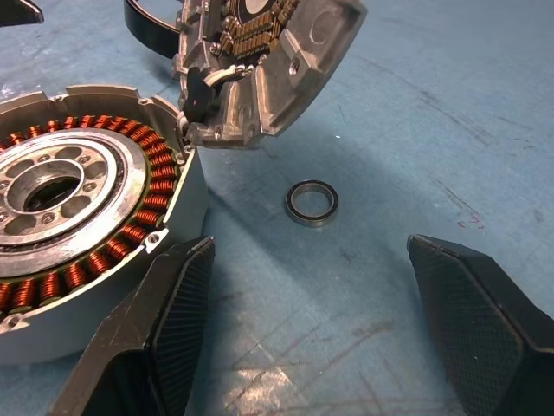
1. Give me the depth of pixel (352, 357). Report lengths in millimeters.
99 mm, roughly.
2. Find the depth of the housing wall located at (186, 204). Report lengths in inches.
Somewhere near 4.2 in.
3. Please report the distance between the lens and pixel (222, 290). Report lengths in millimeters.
Pixel (222, 290) sits about 113 mm away.
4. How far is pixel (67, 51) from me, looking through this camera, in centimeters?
Around 22.4 cm.
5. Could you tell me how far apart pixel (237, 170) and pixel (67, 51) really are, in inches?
Close to 6.6 in.
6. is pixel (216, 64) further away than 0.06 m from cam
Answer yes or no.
yes
